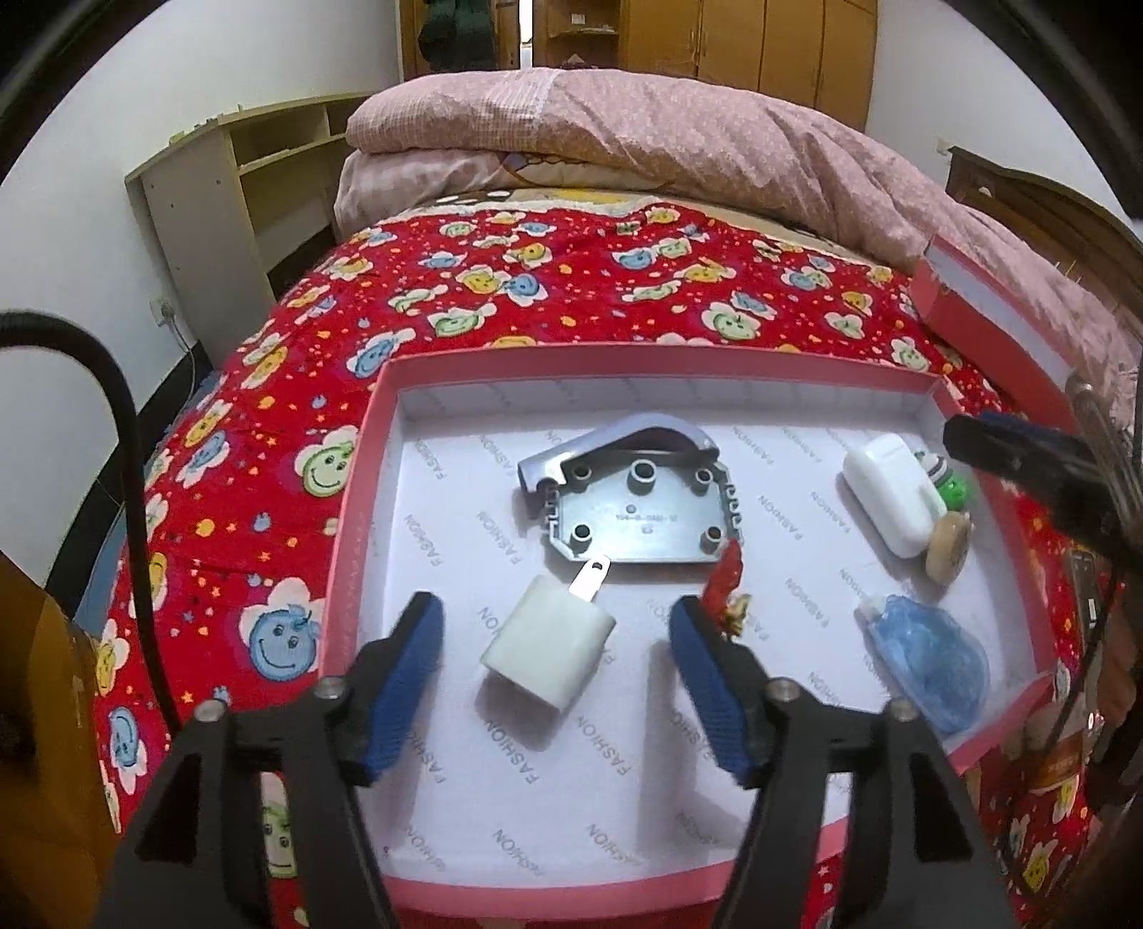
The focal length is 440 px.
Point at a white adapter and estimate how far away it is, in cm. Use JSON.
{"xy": [549, 647], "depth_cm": 10.4}
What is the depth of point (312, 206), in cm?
137.6
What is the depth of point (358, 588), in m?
0.118
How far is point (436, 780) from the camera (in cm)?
10.4
